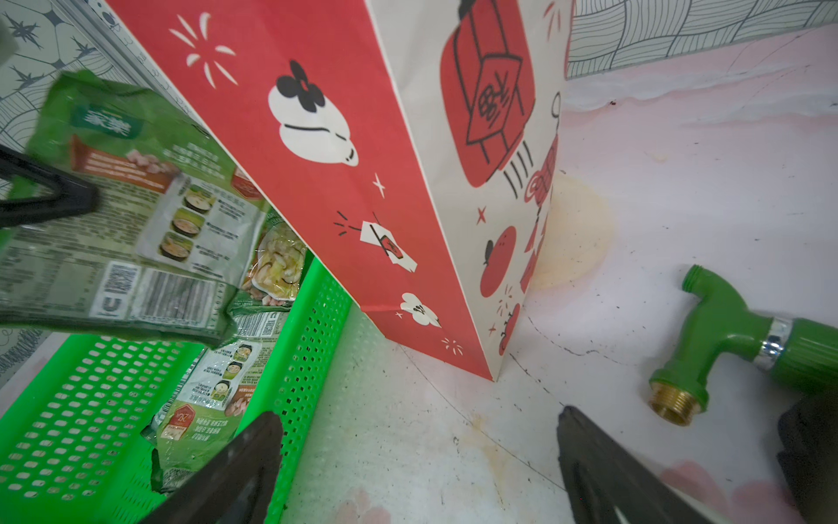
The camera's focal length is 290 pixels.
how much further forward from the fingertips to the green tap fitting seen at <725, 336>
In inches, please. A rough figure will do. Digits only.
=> 3
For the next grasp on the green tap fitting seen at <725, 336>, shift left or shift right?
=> right
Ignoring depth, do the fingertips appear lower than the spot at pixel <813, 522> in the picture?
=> no
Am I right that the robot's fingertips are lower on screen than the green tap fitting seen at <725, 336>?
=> yes
